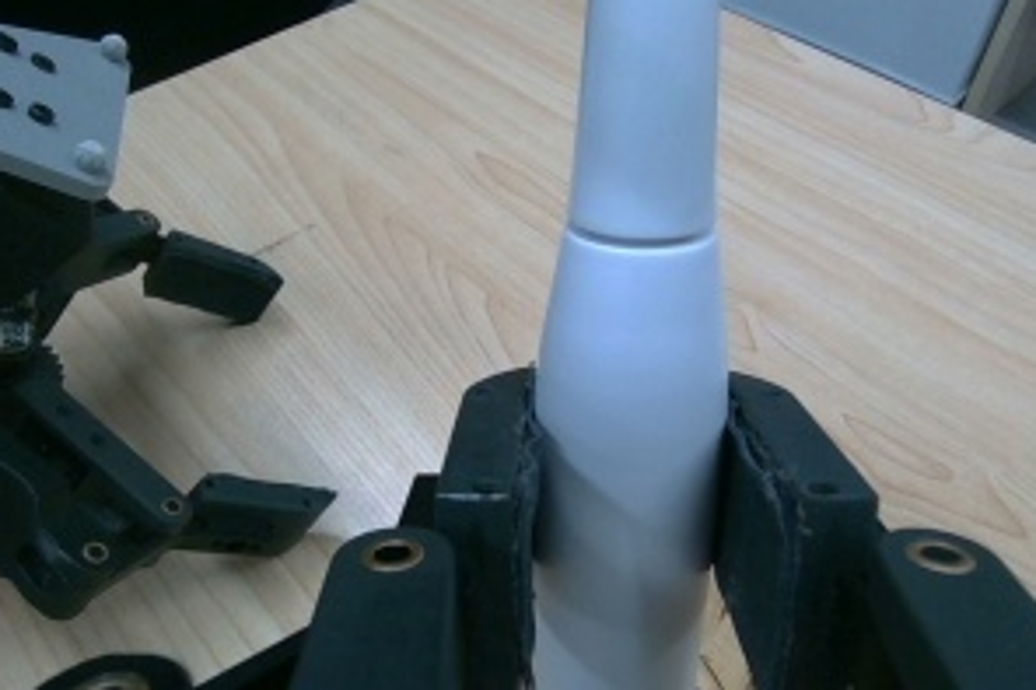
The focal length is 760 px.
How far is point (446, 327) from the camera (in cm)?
27.7
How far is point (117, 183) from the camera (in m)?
0.332
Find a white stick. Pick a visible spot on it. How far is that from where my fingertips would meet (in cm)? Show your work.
Where the fingertips would meet: pixel (619, 429), depth ≈ 11.2 cm
White stick: pixel (635, 369), depth ≈ 8.3 cm
Forward = object depth - fingertip depth = 8.3 - 11.2 = -2.9 cm
Right of the fingertips ≈ -0.1 cm
Down from the fingertips ≈ -0.8 cm
Total distance = sqrt(forward^2 + right^2 + down^2) = sqrt((-2.9)^2 + (-0.1)^2 + (-0.8)^2) = 3.0 cm
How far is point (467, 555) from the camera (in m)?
0.075
